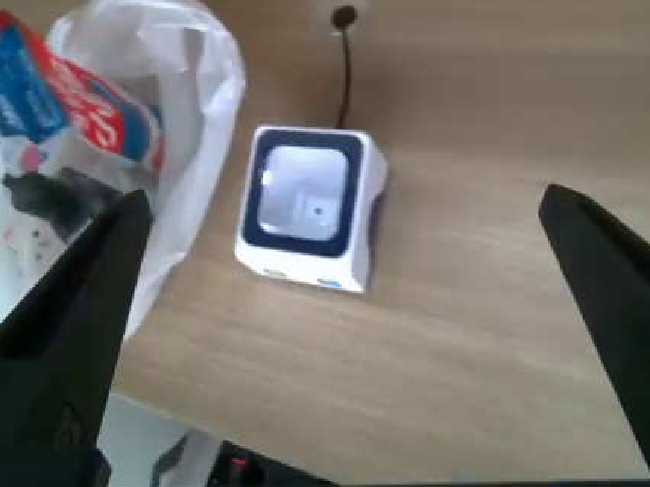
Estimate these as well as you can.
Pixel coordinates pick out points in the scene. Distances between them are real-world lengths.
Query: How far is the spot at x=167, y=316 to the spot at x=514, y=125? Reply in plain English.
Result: From the spot at x=167, y=316 to the spot at x=514, y=125 it is 0.33 metres.
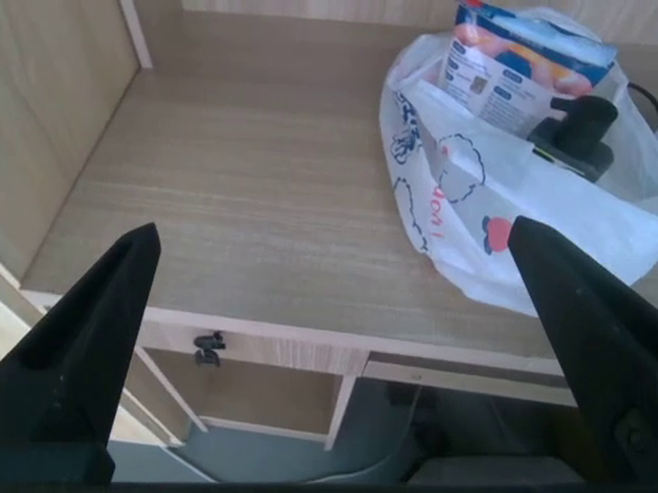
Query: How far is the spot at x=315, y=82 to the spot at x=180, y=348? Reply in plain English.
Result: From the spot at x=315, y=82 to the spot at x=180, y=348 it is 0.35 metres.
